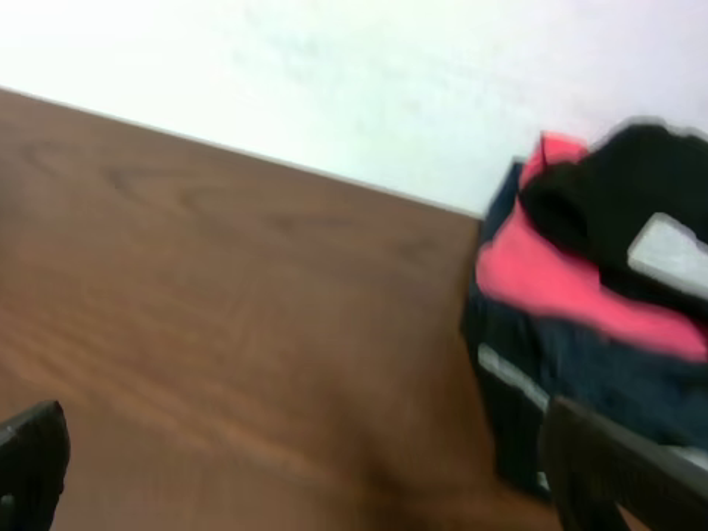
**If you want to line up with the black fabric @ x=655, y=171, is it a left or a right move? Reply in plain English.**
right

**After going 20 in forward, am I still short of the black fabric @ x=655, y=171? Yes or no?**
no

